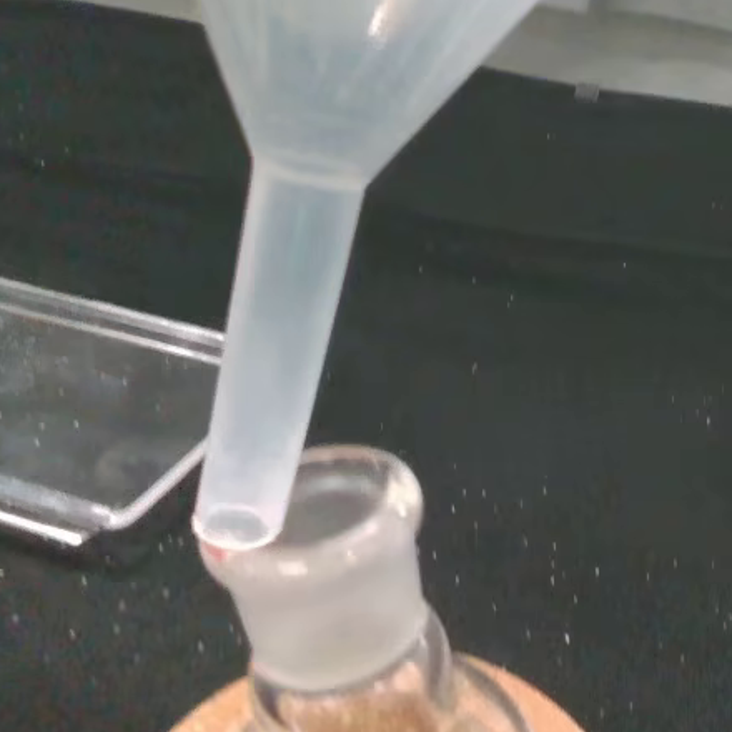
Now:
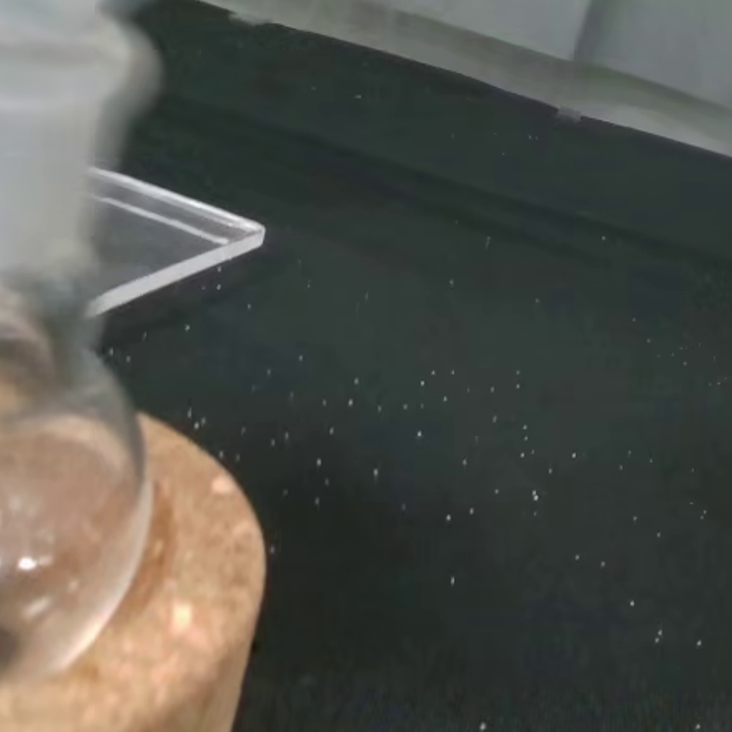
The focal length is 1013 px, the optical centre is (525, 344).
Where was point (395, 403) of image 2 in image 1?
[436, 535]
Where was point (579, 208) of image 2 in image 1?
[601, 227]
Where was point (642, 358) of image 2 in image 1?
[669, 420]
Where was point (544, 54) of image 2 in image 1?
[557, 6]
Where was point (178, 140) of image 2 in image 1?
[209, 231]
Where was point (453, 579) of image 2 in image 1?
out of view
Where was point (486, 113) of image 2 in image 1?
[502, 112]
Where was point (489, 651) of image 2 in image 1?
out of view
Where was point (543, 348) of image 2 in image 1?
[572, 430]
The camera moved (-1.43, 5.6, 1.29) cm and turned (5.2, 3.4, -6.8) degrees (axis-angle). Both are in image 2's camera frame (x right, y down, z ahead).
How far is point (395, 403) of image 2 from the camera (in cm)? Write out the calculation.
Same point in image 1: (436, 535)
Lens distortion: small
Corrected for the turn = (436, 535) rotated by (-5.2, -3.4, 6.8) degrees = (344, 618)
Shift in y = 618 - 403 = 215 px
Pixels from centre = 618 - 344 = 274 px
Depth = (focal length × move down - pixels from centre × move ahead) / shift = (1013 × 5.6 - 274 × 1.29) / 215 = (5672.8 - 353.46) / 215 = 5319.34 / 215 = 24.7 cm
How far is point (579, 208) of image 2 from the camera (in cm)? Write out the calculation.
Same point in image 1: (601, 227)
Lens distortion: small
Corrected for the turn = (601, 227) rotated by (-5.2, -3.4, 6.8) degrees = (548, 326)
Shift in y = 326 - 208 = 118 px
Pixels from centre = 326 - 344 = -18 px
Depth = (focal length × move down - pixels from centre × move ahead) / shift = (1013 × 5.6 - (-18) × 1.29) / 118 = (5672.8 - (-23.22)) / 118 = 5696.02 / 118 = 48.3 cm
